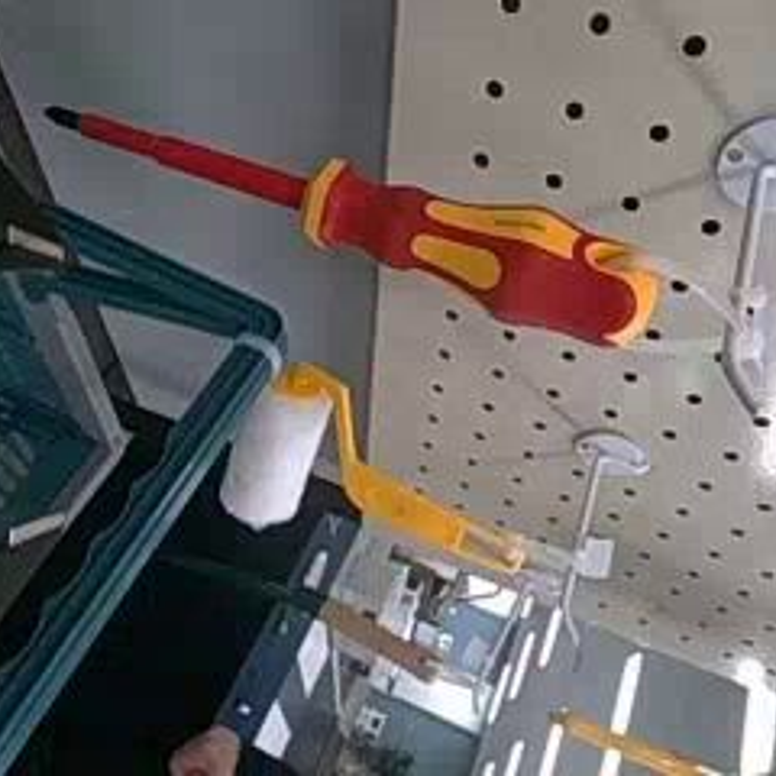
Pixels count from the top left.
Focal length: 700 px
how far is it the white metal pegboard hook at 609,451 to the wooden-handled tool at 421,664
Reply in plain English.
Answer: The distance of the white metal pegboard hook at 609,451 from the wooden-handled tool at 421,664 is about 208 mm.
